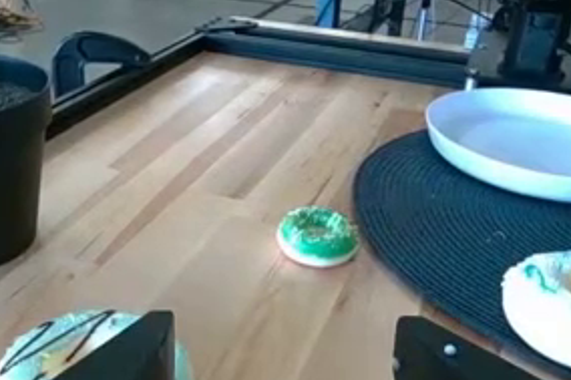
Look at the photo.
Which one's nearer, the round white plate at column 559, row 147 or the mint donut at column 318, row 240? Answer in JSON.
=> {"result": "mint donut"}
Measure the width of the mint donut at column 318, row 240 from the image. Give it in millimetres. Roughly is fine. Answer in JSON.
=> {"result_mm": 48}
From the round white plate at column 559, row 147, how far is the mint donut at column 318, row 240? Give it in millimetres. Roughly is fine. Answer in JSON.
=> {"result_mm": 285}
